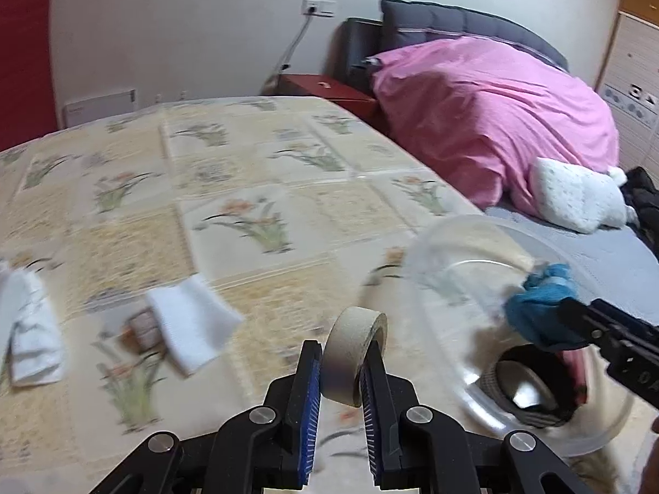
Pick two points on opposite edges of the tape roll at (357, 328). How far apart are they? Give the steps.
Actual span ≈ 3.6 cm
Edges: (334, 400), (369, 309)
Apparent span = √((369 − 334)² + (400 − 309)²) = 97 px
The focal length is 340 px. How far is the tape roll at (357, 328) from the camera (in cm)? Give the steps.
Depth = focal length × actual span ÷ apparent span = 340 × 3.6 ÷ 97 = 12.6 cm
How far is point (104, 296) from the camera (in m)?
0.192
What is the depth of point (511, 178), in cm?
100.4
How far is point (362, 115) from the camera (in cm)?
135.5
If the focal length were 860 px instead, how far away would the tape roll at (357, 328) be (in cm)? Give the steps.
Depth = focal length × actual span ÷ apparent span = 860 × 3.6 ÷ 97 = 31.9 cm
